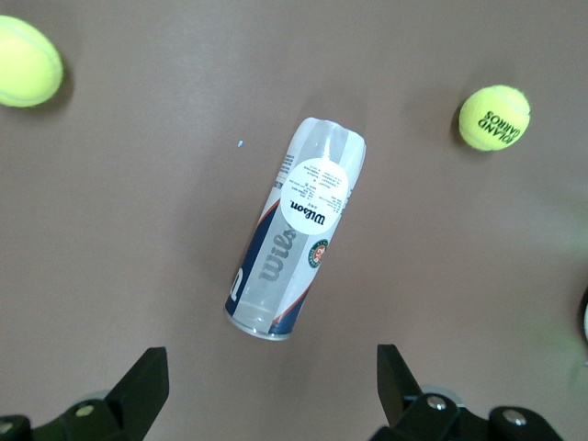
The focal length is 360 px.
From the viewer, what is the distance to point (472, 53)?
15.93 inches

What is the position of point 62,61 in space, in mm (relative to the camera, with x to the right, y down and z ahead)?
(-218, -150, 328)

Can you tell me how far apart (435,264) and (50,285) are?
1.421 ft

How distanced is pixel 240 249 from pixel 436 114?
27.3 centimetres

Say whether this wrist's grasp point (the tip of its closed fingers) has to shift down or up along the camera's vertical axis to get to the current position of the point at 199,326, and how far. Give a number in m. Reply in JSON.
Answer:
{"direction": "down", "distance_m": 0.058}

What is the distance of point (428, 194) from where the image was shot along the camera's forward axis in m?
0.425

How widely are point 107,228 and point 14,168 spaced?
0.325 feet

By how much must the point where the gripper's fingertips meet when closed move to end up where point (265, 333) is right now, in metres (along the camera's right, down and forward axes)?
(-0.018, 0.045, 0.170)

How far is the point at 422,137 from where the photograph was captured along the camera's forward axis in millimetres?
411

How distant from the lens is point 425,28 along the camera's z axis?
0.389m

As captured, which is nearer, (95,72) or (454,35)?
(95,72)

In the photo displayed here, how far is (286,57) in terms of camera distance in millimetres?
367

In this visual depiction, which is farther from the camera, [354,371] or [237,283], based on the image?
[354,371]

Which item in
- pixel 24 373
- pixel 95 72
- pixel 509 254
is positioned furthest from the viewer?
pixel 509 254

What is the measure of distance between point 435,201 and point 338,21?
23.1 cm

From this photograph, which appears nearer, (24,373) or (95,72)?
(95,72)

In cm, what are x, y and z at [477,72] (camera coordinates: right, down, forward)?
(21.1, -17.4, 41.0)

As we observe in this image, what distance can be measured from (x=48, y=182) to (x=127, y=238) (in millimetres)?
90

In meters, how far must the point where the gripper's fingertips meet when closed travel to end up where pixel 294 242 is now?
0.169

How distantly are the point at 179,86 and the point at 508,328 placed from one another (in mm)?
512

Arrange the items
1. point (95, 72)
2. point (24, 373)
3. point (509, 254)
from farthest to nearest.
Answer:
point (509, 254)
point (24, 373)
point (95, 72)

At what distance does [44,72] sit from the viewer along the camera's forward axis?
293 millimetres

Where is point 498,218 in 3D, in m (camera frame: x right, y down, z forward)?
(0.257, -0.005, 0.450)

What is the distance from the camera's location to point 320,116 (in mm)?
384

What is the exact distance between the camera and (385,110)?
0.397 m

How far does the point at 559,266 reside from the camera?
48.3 cm

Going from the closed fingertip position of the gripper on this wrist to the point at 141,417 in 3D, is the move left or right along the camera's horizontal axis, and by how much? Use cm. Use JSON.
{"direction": "left", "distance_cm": 4.3}
